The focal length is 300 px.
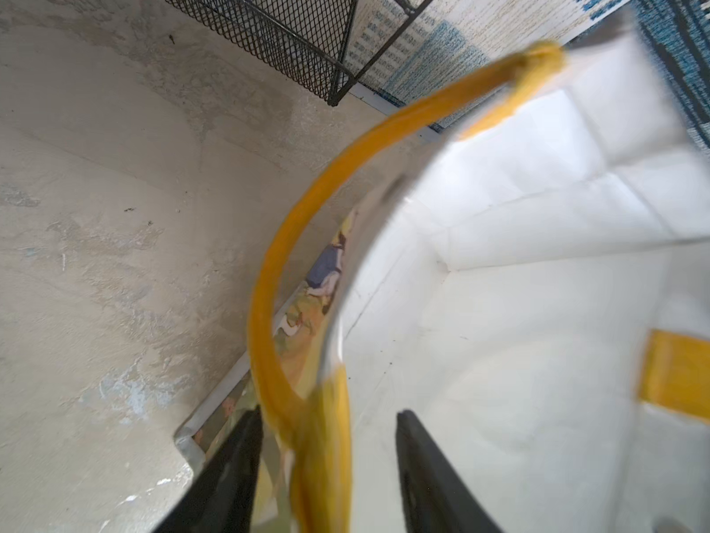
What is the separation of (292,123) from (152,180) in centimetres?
15.8

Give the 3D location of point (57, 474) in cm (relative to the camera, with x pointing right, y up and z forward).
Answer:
(-21.1, -13.8, 19.7)

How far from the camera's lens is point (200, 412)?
0.248 m

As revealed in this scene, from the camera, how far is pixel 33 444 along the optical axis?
0.192 metres

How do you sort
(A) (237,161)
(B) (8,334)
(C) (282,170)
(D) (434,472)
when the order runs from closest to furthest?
(D) (434,472), (B) (8,334), (A) (237,161), (C) (282,170)

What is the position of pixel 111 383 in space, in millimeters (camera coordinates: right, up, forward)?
(-190, -85, 219)

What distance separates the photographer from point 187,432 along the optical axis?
0.243 meters

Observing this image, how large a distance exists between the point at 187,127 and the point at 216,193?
64 millimetres

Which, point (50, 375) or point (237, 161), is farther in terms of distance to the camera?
point (237, 161)

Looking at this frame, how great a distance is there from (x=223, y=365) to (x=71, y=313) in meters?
0.120

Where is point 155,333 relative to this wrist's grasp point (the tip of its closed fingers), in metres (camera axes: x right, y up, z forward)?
(-0.160, -0.005, 0.141)

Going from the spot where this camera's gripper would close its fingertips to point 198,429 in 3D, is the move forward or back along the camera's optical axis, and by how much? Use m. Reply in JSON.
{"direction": "forward", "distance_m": 0.150}

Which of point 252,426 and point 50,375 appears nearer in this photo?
point 252,426

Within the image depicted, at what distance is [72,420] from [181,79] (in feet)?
0.942

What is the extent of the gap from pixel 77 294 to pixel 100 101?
154mm

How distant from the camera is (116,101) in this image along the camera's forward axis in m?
0.241

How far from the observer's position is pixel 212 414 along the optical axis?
252 mm

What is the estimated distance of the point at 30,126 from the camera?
20.8 centimetres

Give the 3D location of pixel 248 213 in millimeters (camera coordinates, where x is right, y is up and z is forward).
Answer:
(-109, 50, 291)

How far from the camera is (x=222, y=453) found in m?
0.069

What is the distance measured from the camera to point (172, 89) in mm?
266

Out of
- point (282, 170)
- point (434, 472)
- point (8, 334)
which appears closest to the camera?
point (434, 472)

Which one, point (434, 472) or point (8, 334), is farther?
point (8, 334)

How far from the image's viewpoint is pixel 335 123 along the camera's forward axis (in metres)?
0.364

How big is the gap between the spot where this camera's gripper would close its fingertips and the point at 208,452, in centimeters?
3.7

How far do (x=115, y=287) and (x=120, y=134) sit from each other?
124 millimetres

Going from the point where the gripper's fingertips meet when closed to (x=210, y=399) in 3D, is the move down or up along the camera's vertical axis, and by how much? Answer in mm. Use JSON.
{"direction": "down", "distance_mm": 60}
